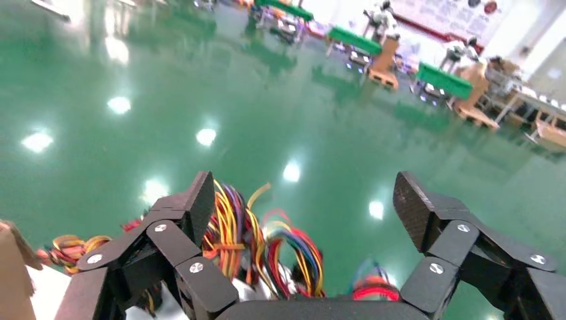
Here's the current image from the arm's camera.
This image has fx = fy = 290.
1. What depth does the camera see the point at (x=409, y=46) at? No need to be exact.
About 5.1 m
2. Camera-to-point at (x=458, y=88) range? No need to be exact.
About 4.3 m
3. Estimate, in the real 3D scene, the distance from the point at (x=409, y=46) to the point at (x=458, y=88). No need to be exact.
About 1.3 m
